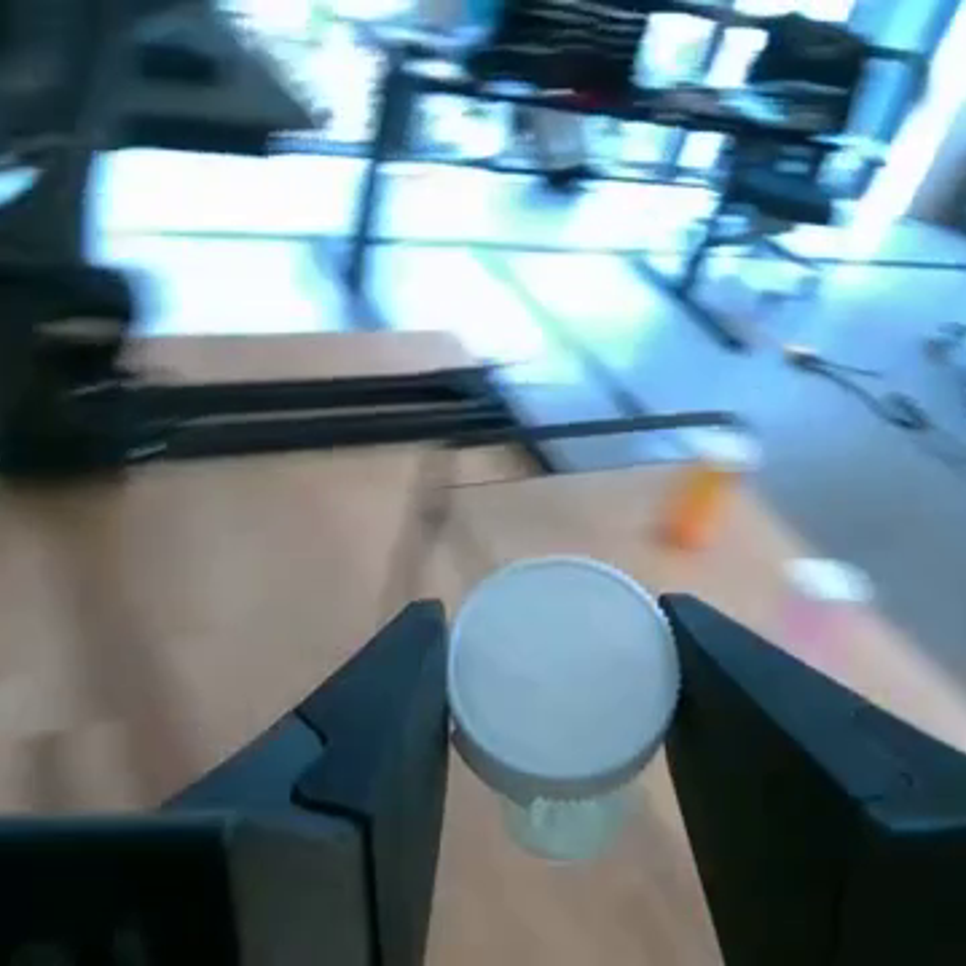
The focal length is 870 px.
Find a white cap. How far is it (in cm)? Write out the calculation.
Location: (559, 634)
Edges: (563, 559), (563, 798)
Apparent span = 798 - 559 = 239 px
True span ~ 2.6 cm
Distance = focal length * true span / apparent span = 870 * 2.6 / 239 = 9.5 cm
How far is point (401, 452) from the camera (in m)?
0.73
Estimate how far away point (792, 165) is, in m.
3.52
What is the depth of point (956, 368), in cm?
358.0
